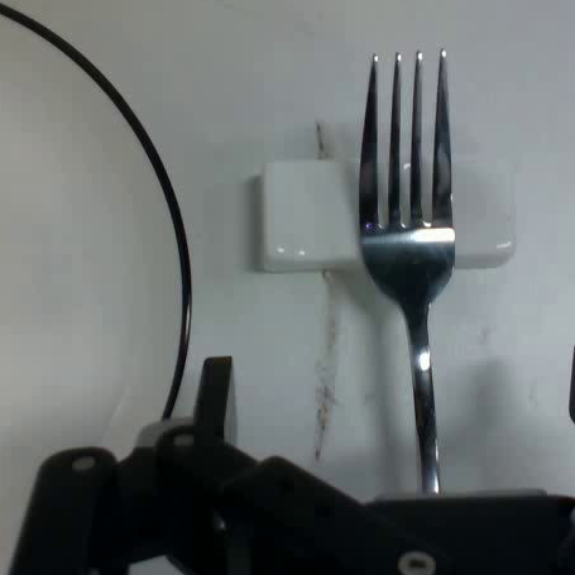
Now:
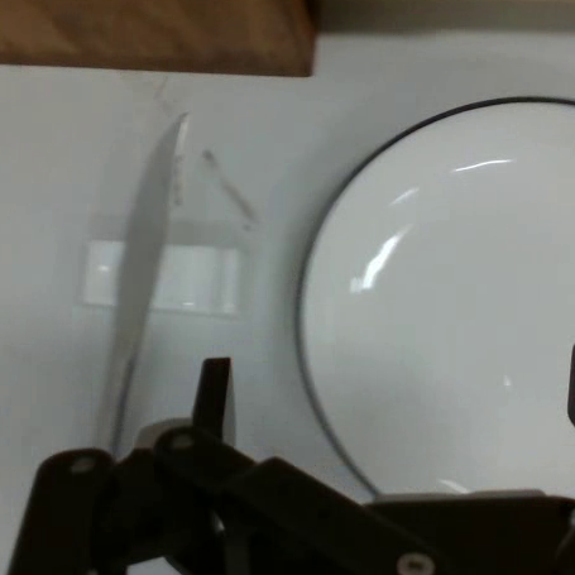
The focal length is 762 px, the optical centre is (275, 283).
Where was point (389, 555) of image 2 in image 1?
on the gripper
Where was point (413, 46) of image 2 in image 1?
out of view
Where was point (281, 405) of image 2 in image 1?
out of view
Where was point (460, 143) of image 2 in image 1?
out of view
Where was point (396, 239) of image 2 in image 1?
out of view
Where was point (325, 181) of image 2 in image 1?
out of view
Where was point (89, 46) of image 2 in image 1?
out of view
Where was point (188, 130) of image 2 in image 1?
out of view
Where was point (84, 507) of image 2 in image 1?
on the gripper
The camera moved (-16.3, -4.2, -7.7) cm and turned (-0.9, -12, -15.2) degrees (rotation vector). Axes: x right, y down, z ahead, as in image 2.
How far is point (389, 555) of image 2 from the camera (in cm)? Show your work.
Same point in image 1: it moves with the camera, so can't triangulate
Estimated depth ≈ 9.4 cm
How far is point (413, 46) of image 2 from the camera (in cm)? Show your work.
Same point in image 1: out of view, so can't triangulate
Estimated depth ≈ 36.4 cm
